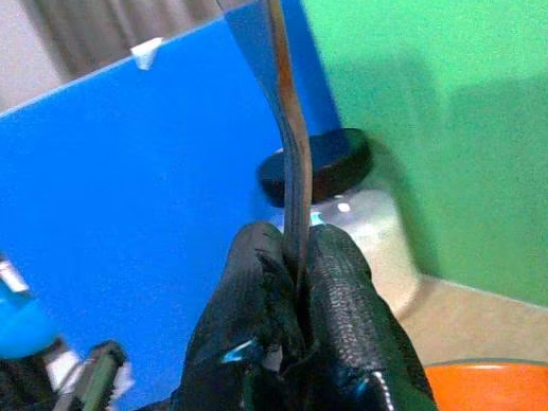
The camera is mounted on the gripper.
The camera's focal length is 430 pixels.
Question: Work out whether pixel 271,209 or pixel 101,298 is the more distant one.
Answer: pixel 271,209

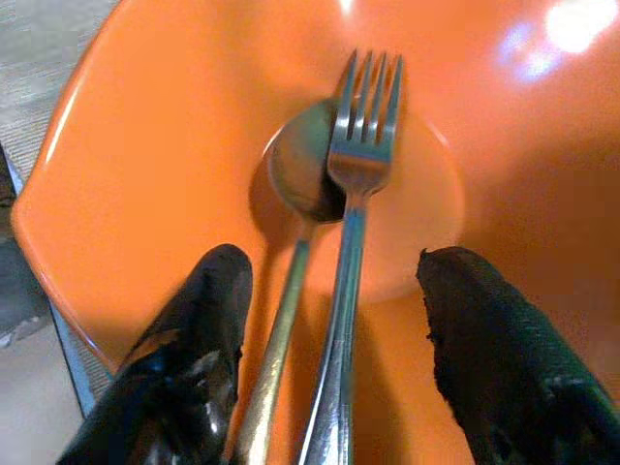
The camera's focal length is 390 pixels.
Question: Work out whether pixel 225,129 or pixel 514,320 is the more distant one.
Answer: pixel 225,129

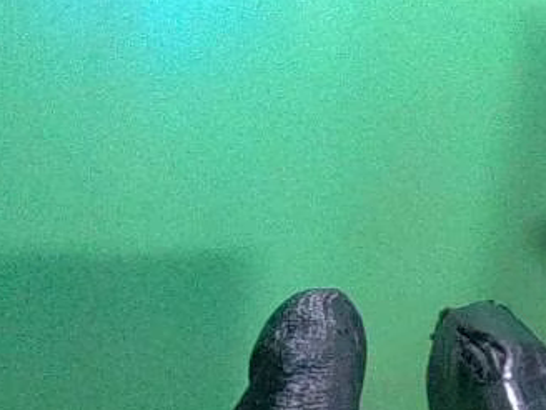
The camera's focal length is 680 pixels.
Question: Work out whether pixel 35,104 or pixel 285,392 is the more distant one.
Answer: pixel 35,104

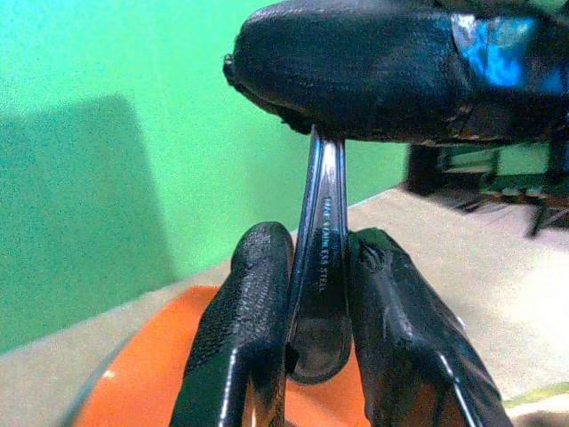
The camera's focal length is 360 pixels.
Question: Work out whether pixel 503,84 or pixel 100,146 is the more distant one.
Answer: pixel 100,146

